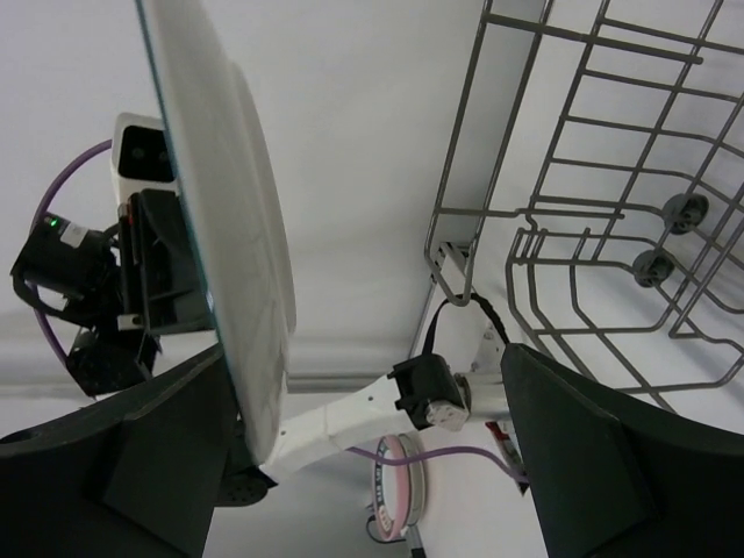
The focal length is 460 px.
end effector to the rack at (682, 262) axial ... 0.181 m
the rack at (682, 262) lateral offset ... right 0.260 m
